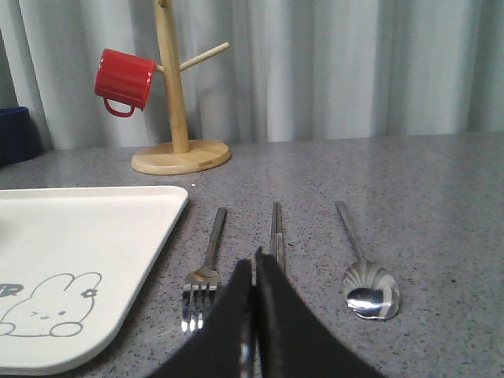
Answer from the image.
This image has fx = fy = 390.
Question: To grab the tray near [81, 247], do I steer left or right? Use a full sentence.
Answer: The tray near [81, 247] lies to the gripper's left.

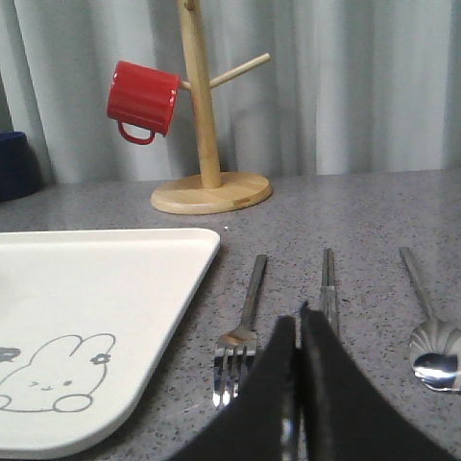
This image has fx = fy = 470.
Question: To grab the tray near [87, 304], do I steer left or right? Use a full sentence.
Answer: The tray near [87, 304] lies to the gripper's left.

